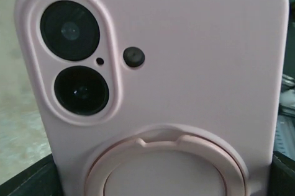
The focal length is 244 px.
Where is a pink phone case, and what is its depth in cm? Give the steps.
Location: (197, 68)
Opposite edges: (34, 93), (279, 93)
Span in the image = 279 - 34 = 245 px
True span: about 7.1 cm
Distance = focal length * true span / span in the image = 244 * 7.1 / 245 = 7.1 cm
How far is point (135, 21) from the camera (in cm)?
6.2
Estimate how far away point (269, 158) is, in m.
0.077
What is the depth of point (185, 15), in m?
0.061
